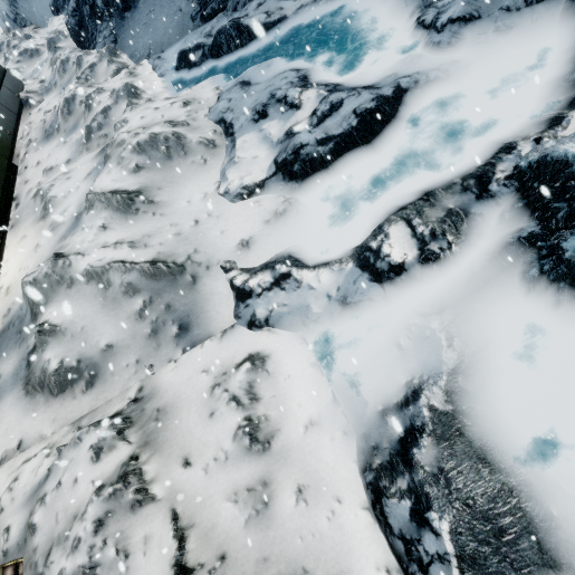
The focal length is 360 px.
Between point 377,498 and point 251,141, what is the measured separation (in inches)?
266

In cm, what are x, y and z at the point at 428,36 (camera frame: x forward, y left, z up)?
(626, -263, 469)

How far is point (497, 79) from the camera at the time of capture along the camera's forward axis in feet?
17.6

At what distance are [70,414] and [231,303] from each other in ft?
10.1

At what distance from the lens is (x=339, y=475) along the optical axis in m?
4.11

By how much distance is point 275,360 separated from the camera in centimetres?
507

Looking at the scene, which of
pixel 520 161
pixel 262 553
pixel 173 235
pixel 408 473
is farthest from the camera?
pixel 173 235

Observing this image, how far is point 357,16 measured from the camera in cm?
803

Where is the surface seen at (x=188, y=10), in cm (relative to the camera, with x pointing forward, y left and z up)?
(1247, 353, 992)

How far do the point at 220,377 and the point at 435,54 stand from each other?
6642 millimetres

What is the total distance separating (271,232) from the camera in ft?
20.7

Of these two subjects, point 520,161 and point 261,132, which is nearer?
point 520,161

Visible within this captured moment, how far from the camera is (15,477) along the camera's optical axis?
18.6 feet

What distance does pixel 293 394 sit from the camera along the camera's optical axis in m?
4.75

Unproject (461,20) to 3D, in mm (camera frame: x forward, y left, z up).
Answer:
(5853, -3068, 4696)

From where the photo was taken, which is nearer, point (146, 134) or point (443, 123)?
point (443, 123)

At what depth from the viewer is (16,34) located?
24713 mm

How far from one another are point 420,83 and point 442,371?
4.93m

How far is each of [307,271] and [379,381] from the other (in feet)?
6.14

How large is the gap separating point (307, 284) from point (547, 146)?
11.6ft

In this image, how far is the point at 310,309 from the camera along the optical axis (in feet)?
17.1

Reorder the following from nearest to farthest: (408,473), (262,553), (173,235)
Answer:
(408,473)
(262,553)
(173,235)

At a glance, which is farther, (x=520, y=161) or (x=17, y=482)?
(x=17, y=482)
